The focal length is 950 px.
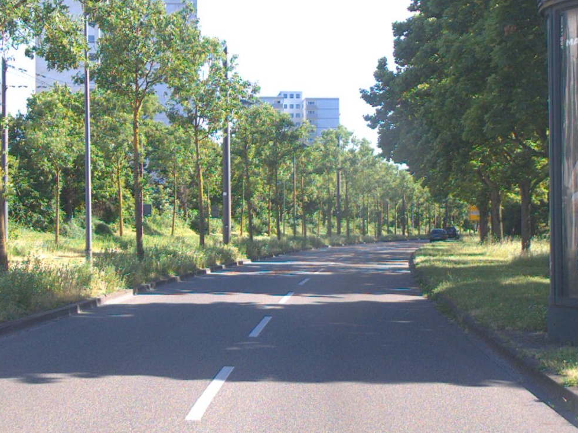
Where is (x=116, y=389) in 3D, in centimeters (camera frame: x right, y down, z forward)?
(-163, 155, 886)

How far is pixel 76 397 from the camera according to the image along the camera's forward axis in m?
8.40

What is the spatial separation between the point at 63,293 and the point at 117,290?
279 cm

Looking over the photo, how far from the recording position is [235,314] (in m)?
16.6

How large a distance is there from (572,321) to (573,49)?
3.19 meters

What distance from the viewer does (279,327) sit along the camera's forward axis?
48.2ft

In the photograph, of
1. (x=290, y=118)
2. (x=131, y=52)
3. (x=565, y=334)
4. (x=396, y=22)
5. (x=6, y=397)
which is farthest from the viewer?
(x=290, y=118)

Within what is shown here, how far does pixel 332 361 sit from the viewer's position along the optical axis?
36.7 ft

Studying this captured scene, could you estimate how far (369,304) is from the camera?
63.3ft

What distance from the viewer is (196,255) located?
2919 cm

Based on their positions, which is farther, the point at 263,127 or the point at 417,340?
the point at 263,127

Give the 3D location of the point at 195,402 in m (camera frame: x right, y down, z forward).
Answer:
(-0.83, 1.56, 8.36)

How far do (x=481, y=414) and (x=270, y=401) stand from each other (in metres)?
1.82

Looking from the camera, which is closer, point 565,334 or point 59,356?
point 59,356

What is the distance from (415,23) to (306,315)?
13.4 meters

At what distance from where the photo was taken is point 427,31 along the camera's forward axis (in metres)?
24.9

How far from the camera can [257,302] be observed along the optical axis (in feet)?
62.0

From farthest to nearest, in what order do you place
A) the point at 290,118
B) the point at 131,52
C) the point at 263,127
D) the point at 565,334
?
the point at 290,118, the point at 263,127, the point at 131,52, the point at 565,334

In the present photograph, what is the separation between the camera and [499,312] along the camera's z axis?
1513cm

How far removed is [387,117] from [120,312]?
31177 millimetres

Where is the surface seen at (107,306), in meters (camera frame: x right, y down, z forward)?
(-3.35, 1.58, 17.33)

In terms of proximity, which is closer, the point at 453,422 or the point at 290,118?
the point at 453,422

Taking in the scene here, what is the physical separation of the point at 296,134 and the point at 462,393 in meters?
45.5
